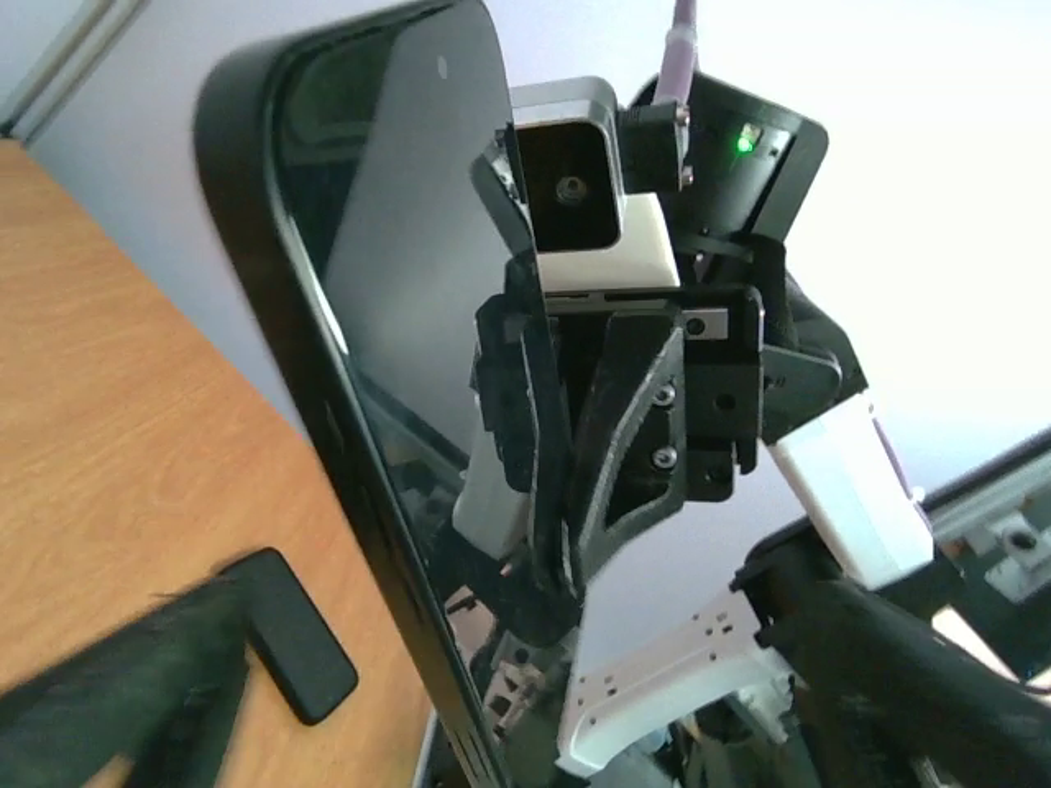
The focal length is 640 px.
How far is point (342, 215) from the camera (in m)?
0.065
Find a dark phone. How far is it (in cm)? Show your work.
Pixel: (293, 641)
Opposite edges: (240, 558), (335, 706)
Apparent size = √((335 - 240)² + (706 - 558)²) = 176 px
True size ≈ 14.8 cm
Distance from the camera = focal length × true size / apparent size = 640 × 14.8 / 176 = 53.8 cm
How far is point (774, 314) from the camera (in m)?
0.276
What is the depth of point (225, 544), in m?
0.562
